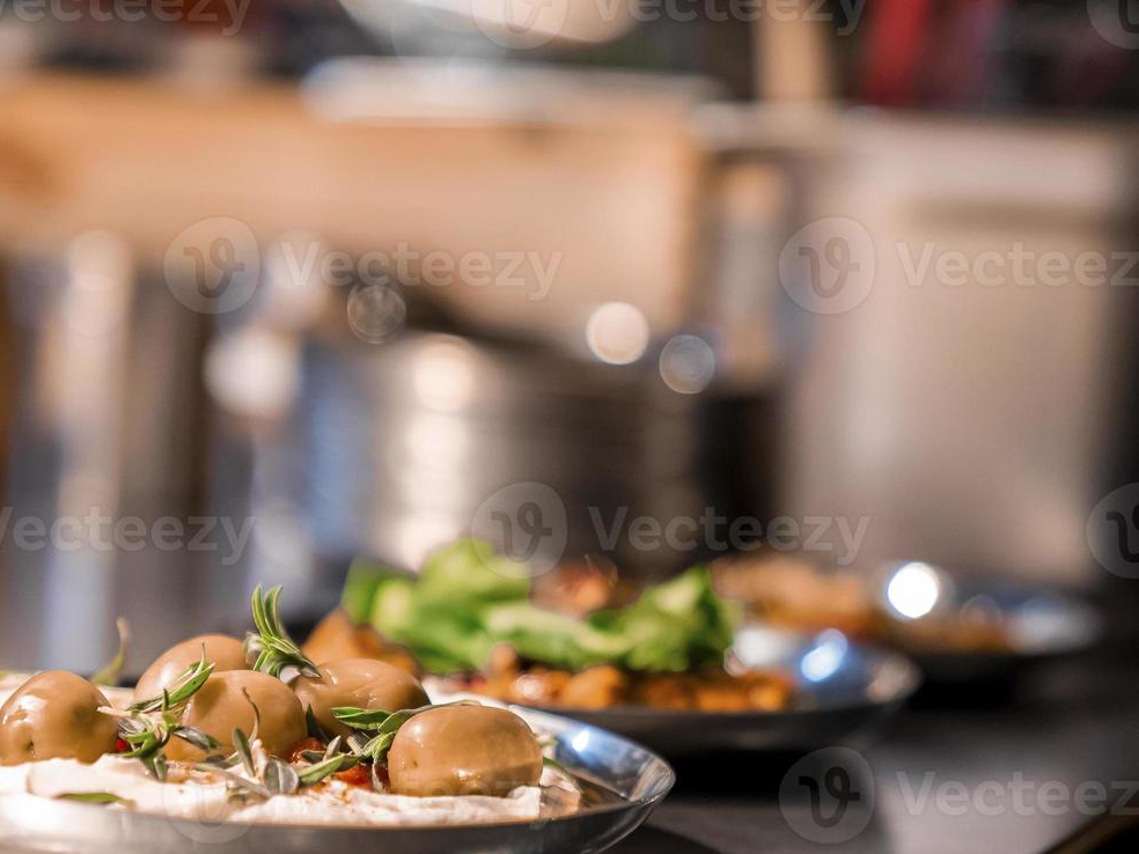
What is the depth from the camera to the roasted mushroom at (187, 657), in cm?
101.0
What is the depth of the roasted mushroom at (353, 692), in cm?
101.4
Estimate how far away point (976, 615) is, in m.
1.450
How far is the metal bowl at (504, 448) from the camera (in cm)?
188.7
